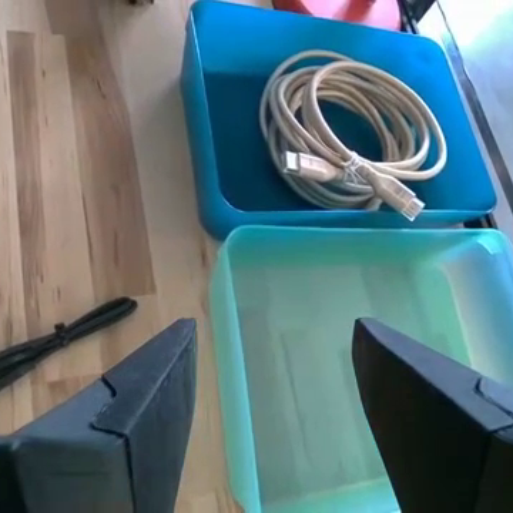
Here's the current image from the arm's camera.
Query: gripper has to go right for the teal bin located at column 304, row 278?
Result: Yes
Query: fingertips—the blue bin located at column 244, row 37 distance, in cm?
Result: 34.4 cm.
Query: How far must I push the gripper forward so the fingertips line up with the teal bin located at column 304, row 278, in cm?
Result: The teal bin located at column 304, row 278 is 25.1 cm ahead.
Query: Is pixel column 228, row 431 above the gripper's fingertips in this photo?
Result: No.
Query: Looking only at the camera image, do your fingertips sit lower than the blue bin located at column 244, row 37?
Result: Yes.
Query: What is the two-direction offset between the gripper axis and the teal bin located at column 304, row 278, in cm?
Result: The gripper should go 4.4 cm right and 9.1 cm down.
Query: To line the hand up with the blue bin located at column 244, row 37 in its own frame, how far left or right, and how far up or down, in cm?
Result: Move 0.5 cm left and 9.4 cm up.
